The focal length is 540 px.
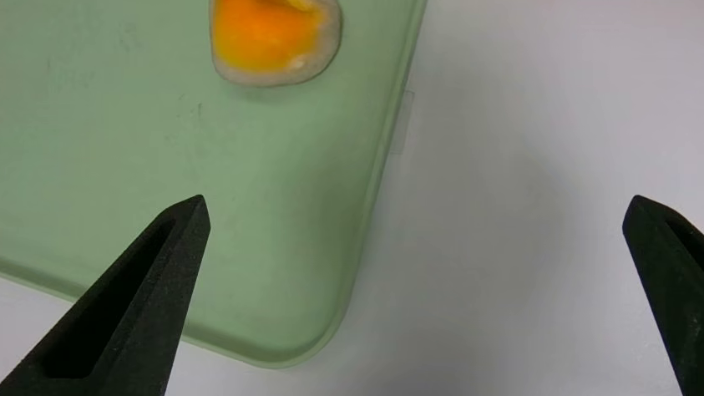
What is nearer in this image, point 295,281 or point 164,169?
point 295,281

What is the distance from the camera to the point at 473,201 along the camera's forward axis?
9.40 inches

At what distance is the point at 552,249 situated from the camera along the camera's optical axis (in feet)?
0.736

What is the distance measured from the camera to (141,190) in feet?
0.960

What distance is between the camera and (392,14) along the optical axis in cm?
26.8

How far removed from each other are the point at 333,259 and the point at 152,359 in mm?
160

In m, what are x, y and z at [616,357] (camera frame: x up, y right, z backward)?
(-0.063, 0.105, -0.208)

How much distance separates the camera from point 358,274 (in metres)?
0.248

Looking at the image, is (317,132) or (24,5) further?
(24,5)

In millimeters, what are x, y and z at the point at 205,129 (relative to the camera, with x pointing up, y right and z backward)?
(35, -76, -287)

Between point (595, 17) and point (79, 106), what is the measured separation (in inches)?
10.80

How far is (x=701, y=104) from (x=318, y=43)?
0.163 m

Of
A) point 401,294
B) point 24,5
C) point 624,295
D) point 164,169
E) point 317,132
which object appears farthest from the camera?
point 24,5

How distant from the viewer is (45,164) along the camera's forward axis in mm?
317

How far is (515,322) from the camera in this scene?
22.3 centimetres

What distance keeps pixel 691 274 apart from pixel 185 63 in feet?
0.890

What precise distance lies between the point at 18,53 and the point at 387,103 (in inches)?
9.35

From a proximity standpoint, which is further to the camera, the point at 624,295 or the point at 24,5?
the point at 24,5

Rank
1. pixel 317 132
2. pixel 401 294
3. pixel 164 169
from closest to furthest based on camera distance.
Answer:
pixel 401 294 < pixel 317 132 < pixel 164 169

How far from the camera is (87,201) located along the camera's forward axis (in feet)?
0.993

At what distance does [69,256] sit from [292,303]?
0.136 meters

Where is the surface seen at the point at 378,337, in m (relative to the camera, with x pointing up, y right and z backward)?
(-0.063, 0.012, -0.239)

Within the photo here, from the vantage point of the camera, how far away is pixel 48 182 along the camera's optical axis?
0.314m
